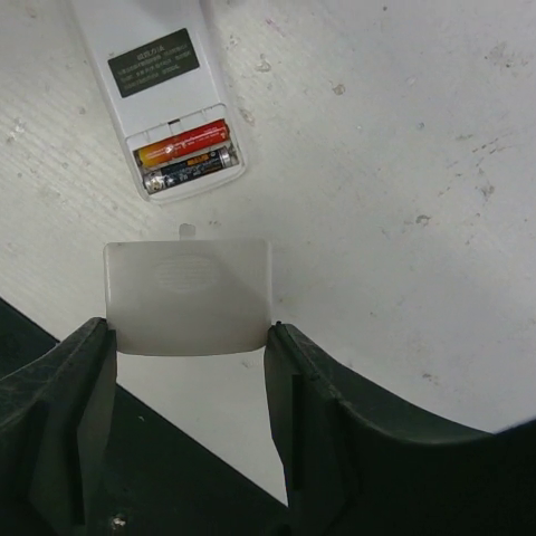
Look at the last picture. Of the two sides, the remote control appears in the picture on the left.
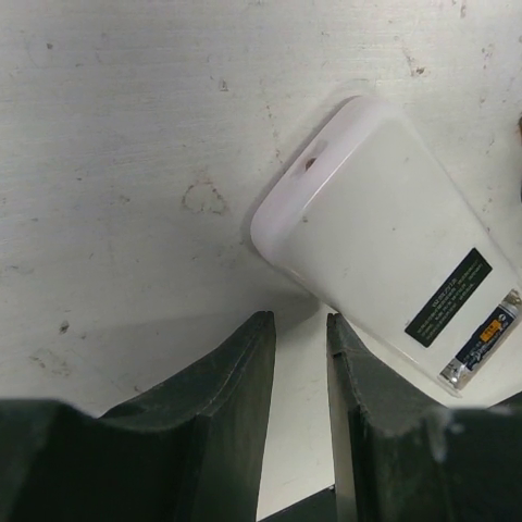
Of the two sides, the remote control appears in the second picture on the right.
